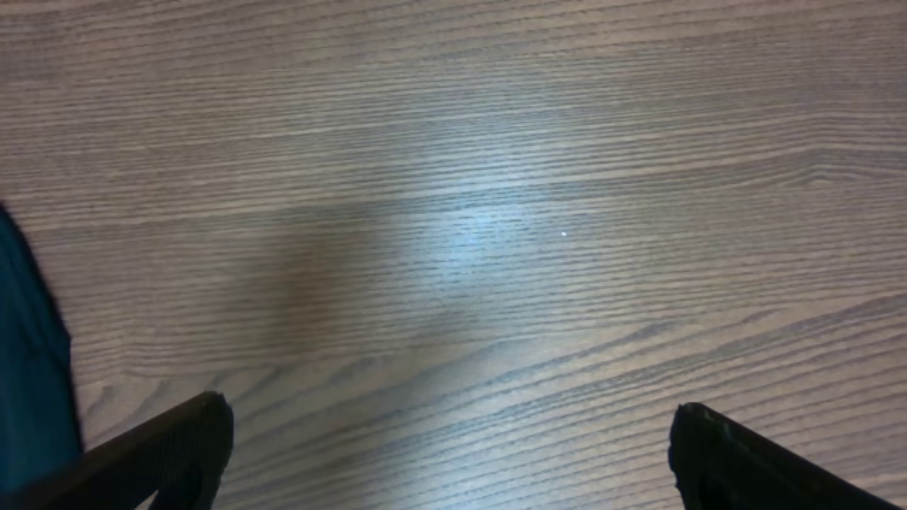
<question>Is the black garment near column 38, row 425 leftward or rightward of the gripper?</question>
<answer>Left.</answer>
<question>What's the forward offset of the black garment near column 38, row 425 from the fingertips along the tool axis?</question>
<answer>111 mm.</answer>
